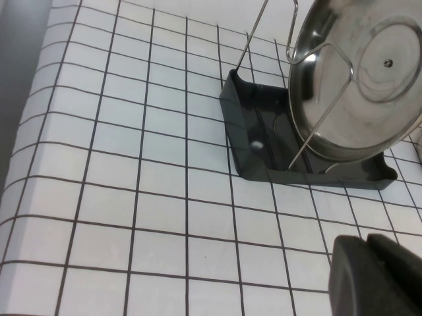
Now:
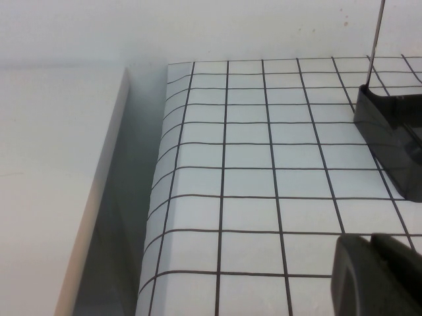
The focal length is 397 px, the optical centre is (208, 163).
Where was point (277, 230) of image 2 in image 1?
[134, 188]
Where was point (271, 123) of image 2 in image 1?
[149, 83]
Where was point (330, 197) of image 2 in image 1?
[184, 165]
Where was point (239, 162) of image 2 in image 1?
[112, 117]
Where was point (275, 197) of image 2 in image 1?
[139, 158]
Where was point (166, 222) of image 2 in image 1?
[31, 166]
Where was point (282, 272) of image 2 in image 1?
[131, 225]
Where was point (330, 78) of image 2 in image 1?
[210, 48]
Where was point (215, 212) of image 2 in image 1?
[82, 164]
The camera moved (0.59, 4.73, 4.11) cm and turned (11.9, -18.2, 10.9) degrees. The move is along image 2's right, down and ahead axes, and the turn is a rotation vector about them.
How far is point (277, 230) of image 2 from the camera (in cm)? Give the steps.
Match in image 1: (134, 188)
Lens distortion: small
Without the rotation = (134, 188) rotated by (-11.9, 18.2, -10.9) degrees = (275, 275)
Parallax in y = 275 - 230 = 45 px
Pixels from centre = 275 - 163 = 112 px
Depth = (focal length * move down - pixels from centre * move ahead) / parallax = (397 * 4.73 - 112 * 4.11) / 45 = (1877.81 - 460.32) / 45 = 1417.49 / 45 = 31.5 cm
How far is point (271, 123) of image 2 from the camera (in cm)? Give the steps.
Match in image 1: (149, 83)
Lens distortion: small
Without the rotation = (149, 83) rotated by (-11.9, 18.2, -10.9) degrees = (270, 167)
Parallax in y = 167 - 123 = 44 px
Pixels from centre = 167 - 163 = 4 px
Depth = (focal length * move down - pixels from centre * move ahead) / parallax = (397 * 4.73 - 4 * 4.11) / 44 = (1877.81 - 16.44) / 44 = 1861.37 / 44 = 42.3 cm
